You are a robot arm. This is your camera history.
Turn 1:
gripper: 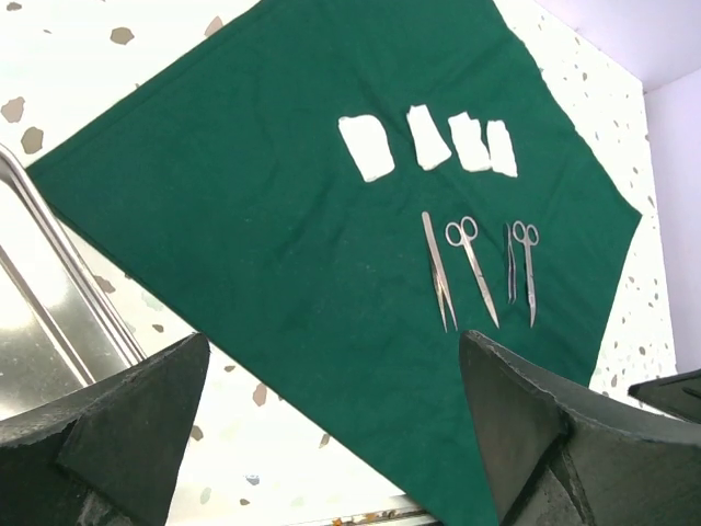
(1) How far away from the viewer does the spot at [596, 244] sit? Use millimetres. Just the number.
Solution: 647
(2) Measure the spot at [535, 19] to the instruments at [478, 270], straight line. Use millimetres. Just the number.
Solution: 467
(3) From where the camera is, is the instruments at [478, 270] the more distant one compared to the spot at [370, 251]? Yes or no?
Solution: yes
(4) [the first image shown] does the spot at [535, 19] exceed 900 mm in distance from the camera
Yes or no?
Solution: no
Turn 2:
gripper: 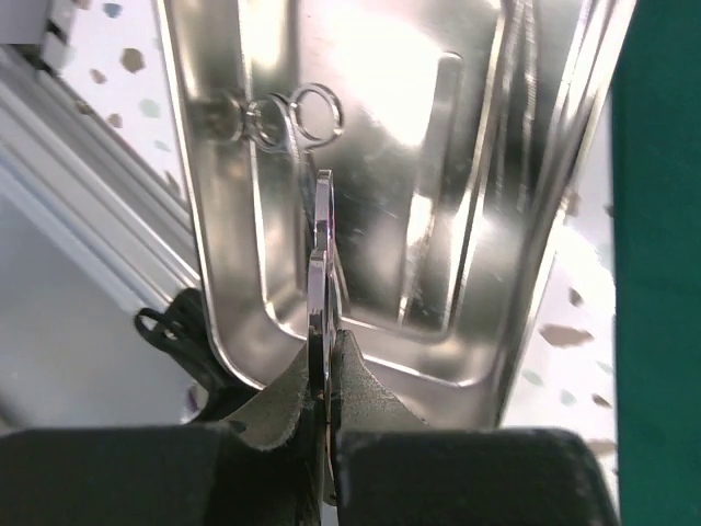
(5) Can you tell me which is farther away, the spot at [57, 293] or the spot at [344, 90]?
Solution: spot at [57, 293]
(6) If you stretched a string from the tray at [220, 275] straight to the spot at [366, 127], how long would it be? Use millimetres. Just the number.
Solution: 107
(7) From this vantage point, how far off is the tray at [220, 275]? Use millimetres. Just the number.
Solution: 226
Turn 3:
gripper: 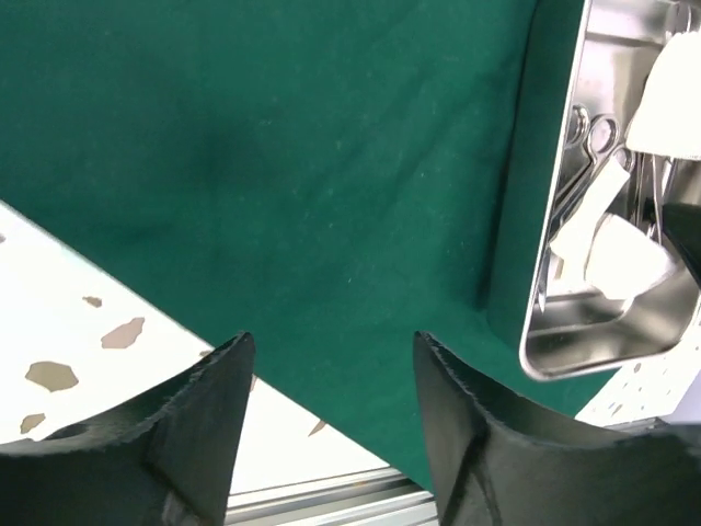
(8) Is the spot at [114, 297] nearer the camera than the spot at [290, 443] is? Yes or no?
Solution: yes
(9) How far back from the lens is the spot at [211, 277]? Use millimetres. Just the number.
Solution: 208
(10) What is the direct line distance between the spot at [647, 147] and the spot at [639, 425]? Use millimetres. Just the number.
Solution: 517
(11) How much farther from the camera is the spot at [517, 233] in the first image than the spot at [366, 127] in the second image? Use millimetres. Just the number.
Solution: 354
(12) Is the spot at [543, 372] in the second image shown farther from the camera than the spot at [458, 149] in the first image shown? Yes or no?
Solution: no
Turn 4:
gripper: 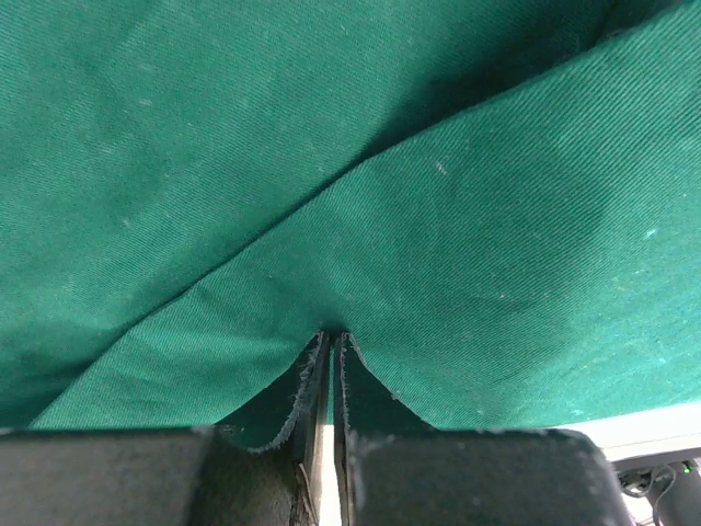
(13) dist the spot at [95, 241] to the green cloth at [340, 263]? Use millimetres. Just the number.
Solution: 67
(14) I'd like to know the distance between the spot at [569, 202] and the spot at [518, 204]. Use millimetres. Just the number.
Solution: 11
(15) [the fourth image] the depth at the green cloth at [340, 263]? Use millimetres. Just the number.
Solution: 123
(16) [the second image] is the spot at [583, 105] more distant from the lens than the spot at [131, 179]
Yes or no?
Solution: no
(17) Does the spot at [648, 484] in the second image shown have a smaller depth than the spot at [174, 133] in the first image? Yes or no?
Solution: yes
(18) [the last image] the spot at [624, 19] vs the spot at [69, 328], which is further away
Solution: spot at [69, 328]
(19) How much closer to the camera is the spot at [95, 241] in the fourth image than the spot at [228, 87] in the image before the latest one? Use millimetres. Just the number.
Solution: 62
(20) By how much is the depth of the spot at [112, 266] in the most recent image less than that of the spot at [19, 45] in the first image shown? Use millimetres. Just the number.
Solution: 177
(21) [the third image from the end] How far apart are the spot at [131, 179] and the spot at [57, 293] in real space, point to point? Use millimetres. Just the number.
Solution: 174
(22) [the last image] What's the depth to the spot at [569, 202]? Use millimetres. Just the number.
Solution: 95
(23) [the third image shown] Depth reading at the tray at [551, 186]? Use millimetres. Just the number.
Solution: 236
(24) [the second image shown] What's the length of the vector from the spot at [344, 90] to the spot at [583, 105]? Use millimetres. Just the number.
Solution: 98
